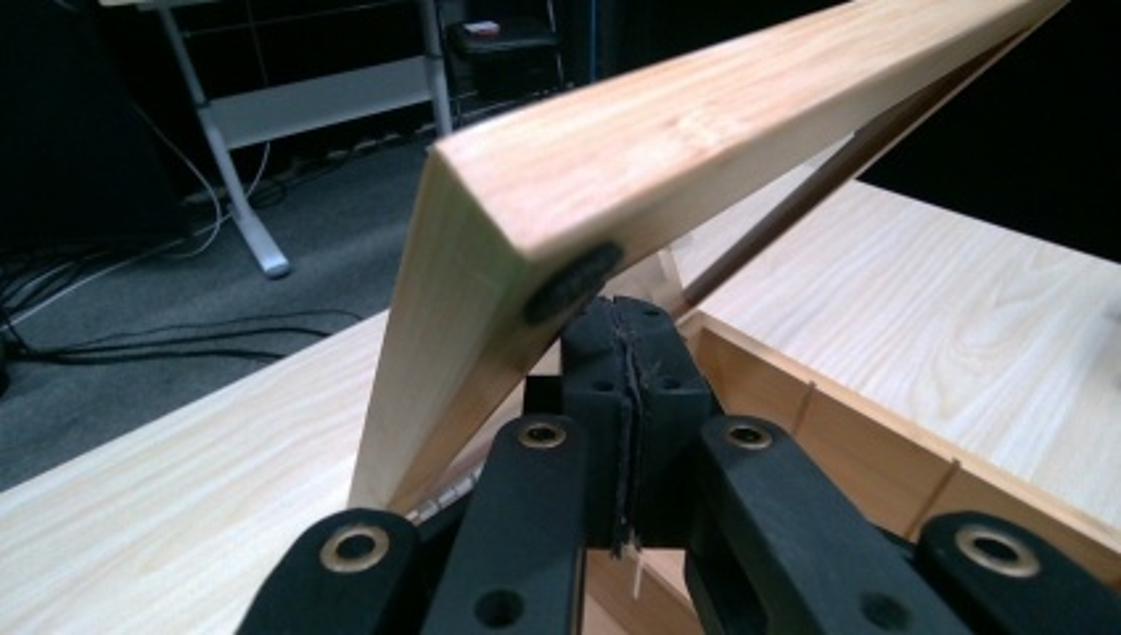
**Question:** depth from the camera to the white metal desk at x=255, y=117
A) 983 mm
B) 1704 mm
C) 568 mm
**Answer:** B) 1704 mm

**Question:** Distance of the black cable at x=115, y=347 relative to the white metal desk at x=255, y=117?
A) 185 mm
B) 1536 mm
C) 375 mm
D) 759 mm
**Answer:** D) 759 mm

